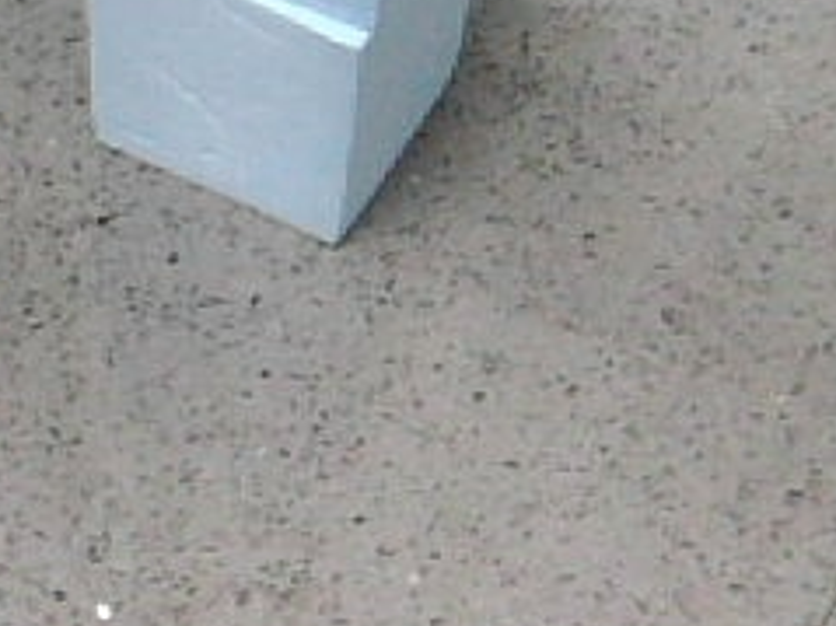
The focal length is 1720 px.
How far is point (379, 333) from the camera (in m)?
0.352
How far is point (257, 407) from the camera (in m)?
0.342
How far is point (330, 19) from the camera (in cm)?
31.7
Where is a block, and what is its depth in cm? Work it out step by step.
Pixel: (278, 103)
Opposite edges: (97, 107), (459, 45)
Span in pixels = √((459 - 97)² + (107 - 45)²) = 367 px
True span ≈ 7.8 cm
Depth = focal length × true span / span in pixels = 1720 × 7.8 / 367 = 36.6 cm
